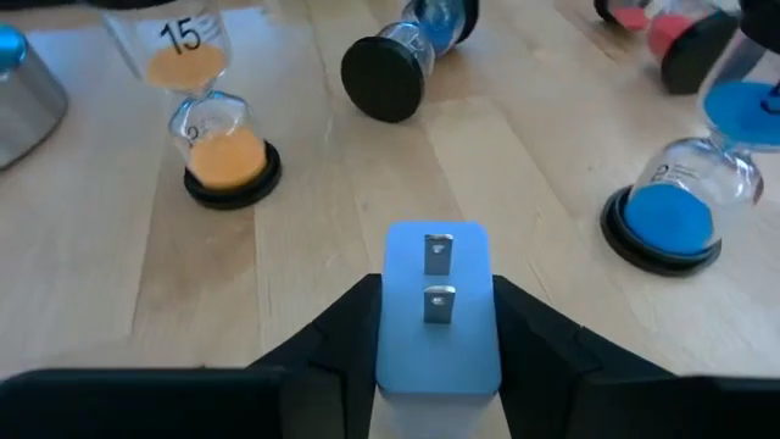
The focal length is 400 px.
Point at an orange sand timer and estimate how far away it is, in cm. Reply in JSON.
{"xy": [168, 34], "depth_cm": 12.7}
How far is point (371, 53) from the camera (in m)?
0.196
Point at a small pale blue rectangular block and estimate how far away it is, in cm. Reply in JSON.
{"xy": [436, 359], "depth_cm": 8.5}
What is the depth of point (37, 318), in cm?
15.2
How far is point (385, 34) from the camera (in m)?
0.200
